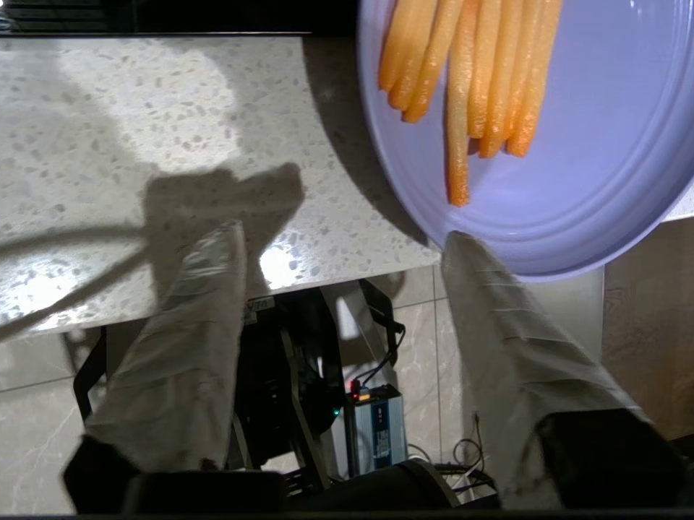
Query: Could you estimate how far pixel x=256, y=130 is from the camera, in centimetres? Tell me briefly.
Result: Looks like 18.2 centimetres.
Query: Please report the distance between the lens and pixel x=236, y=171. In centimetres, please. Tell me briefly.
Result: 18.1 centimetres.
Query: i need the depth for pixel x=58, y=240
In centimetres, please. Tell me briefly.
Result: Roughly 15.9 centimetres from the viewpoint.
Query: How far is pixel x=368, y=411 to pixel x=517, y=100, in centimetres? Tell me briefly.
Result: Just about 77.3 centimetres.
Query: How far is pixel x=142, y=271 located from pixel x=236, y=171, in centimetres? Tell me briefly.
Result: Looks like 5.3 centimetres.
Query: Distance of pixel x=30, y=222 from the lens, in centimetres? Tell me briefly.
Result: 15.5 centimetres, roughly.
